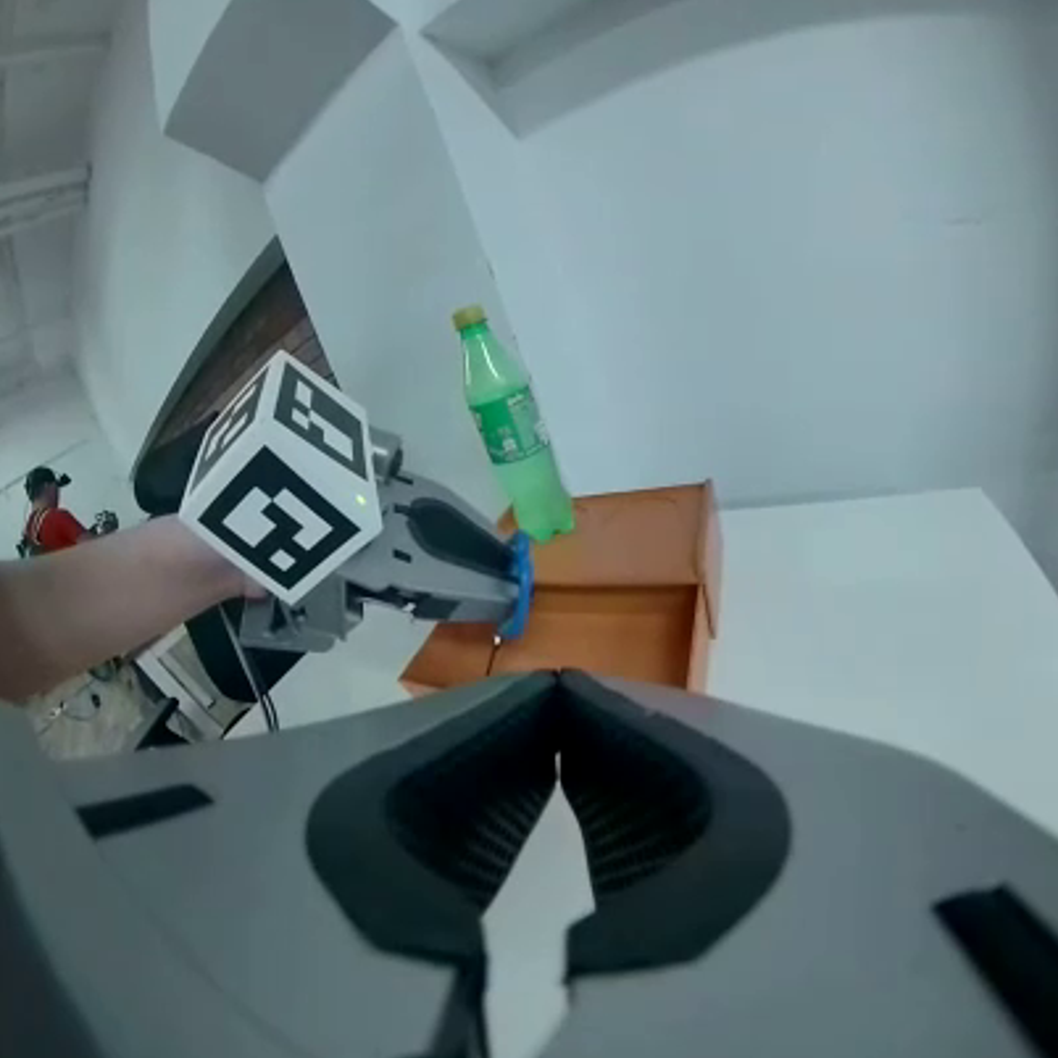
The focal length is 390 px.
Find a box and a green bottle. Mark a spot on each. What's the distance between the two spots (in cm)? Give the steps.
Box: at (627, 588), depth: about 32.4 cm
Green bottle: at (498, 390), depth: about 34.4 cm
Gap across the image: about 20.4 cm
Depth gap = 34.4 - 32.4 = 2.0 cm
Distance = sqrt(gap across the image^2 + depth gap^2) = sqrt(20.4^2 + 2.0^2) = 20.5 cm
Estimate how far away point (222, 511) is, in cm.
12.7
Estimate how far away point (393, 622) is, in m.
0.473
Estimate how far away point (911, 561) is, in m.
0.288
